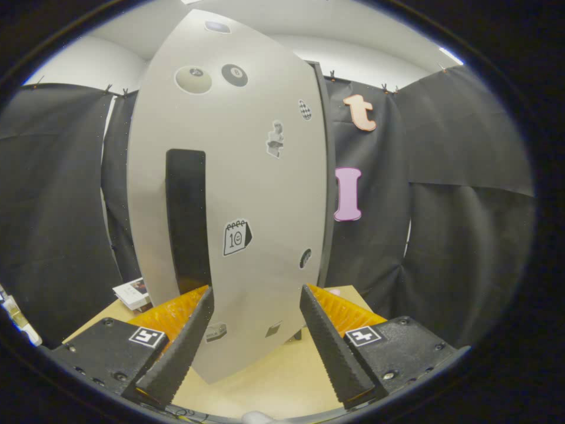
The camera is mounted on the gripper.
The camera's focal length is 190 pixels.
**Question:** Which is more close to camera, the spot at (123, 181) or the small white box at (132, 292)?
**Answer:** small white box at (132, 292)

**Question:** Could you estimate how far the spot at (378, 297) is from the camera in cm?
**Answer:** 110.0

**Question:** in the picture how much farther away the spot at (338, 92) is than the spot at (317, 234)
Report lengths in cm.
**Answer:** 52.1

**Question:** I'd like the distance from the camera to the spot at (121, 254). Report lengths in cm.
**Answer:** 79.4

